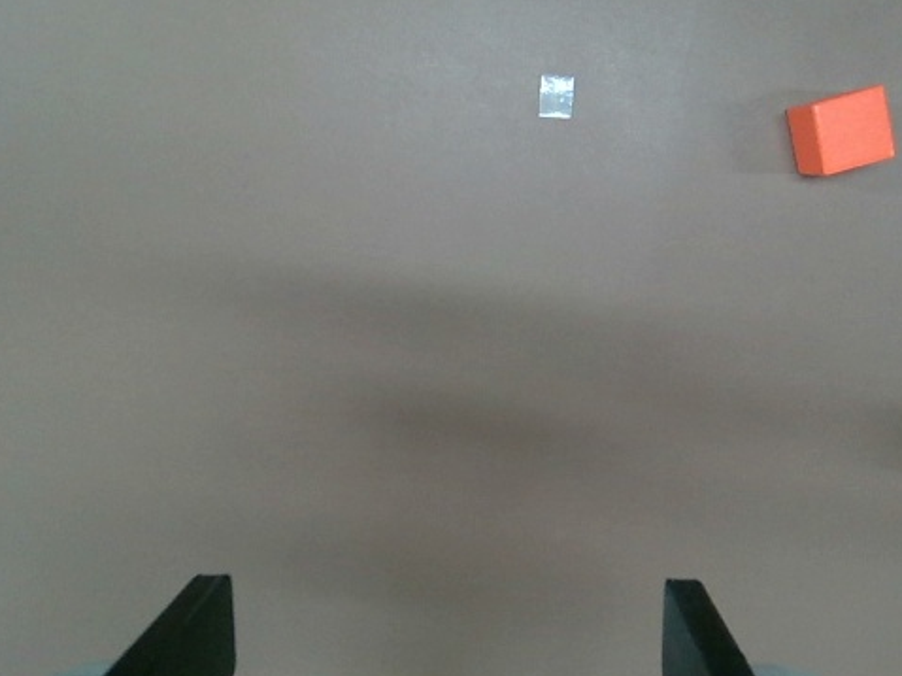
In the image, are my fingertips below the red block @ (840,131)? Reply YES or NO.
YES.

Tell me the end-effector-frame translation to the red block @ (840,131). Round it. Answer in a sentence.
Measured from the fingertips in the gripper's frame, the red block @ (840,131) lies 24 cm to the right, 16 cm up and 34 cm forward.

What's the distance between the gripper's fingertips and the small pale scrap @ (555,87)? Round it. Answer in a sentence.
Measured at the fingertips, my distance to the small pale scrap @ (555,87) is 44 cm.

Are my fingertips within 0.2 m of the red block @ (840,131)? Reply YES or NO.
NO

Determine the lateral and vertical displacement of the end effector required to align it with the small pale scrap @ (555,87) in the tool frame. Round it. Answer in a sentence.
In the gripper's frame, pointing the fingers straight at the small pale scrap @ (555,87) calls for a shift of 5 cm to the right and 20 cm up.

